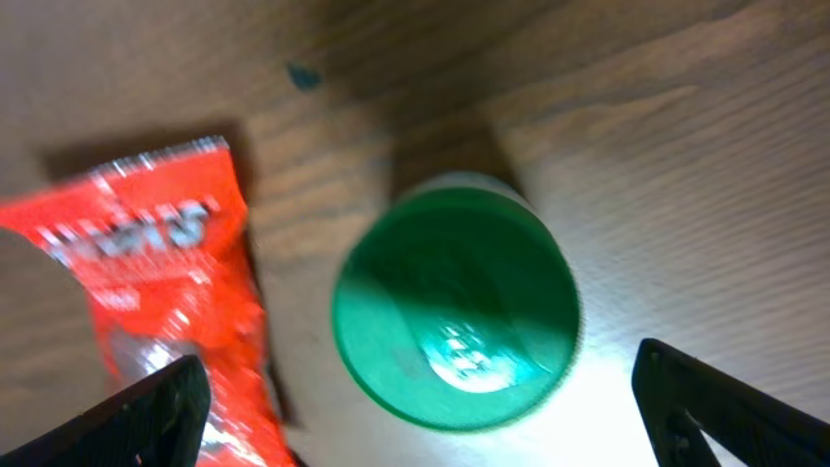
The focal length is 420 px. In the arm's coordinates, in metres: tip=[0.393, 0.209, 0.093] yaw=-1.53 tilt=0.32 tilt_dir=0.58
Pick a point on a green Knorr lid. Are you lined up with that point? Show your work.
Green Knorr lid: at (457, 300)
Spot straight below the gripper: (417, 365)
Offset right in the image ≈ 0.010 m
Offset up in the image ≈ 0.018 m
Image right, in the arm's axes = (cos(yaw), sin(yaw)) = (cos(-1.53), sin(-1.53)) = (0.041, -0.999)
Image up, in the arm's axes = (-sin(yaw), cos(yaw)) = (0.999, 0.041)
Move = offset right * image right + offset up * image up = 0.010 * (0.041, -0.999) + 0.018 * (0.999, 0.041) = (0.018, -0.009) m
New position = tip + move = (0.393, 0.209) + (0.018, -0.009) = (0.411, 0.200) m
Distance to move = sqrt(0.018^2 + (-0.009)^2) = 0.02012 m
Lined up (within 0.02 m)? 0.02012 >= 0.02, so no
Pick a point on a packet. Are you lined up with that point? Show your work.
Packet: at (139, 225)
Spot straight below the gripper: (417, 365)
Offset right in the image ≈ -0.132 m
Offset up in the image ≈ 0.022 m
Image right, in the arm's axes = (cos(yaw), sin(yaw)) = (cos(-1.53), sin(-1.53)) = (0.041, -0.999)
Image up, in the arm's axes = (-sin(yaw), cos(yaw)) = (0.999, 0.041)
Move = offset right * image right + offset up * image up = -0.132 * (0.041, -0.999) + 0.022 * (0.999, 0.041) = (0.017, 0.133) m
New position = tip + move = (0.393, 0.209) + (0.017, 0.133) = (0.410, 0.342) m
Distance to move = sqrt(0.017^2 + 0.133^2) = 0.134 m
Lined up (within 0.02 m)? 0.134 >= 0.02, so no
